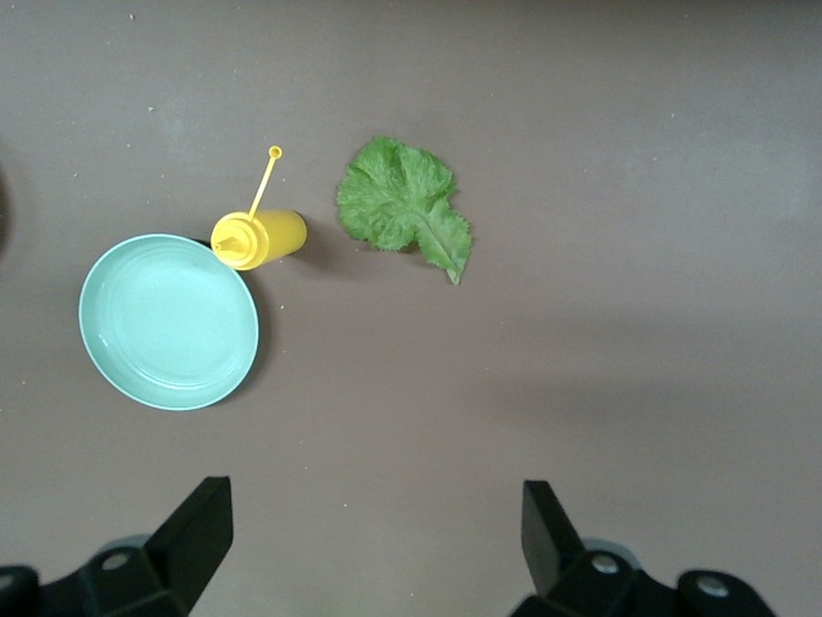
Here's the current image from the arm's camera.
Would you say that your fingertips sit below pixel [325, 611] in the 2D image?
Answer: no
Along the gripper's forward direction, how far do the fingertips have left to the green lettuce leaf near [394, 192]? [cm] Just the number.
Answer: 37.9
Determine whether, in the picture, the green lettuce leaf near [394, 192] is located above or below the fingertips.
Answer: above
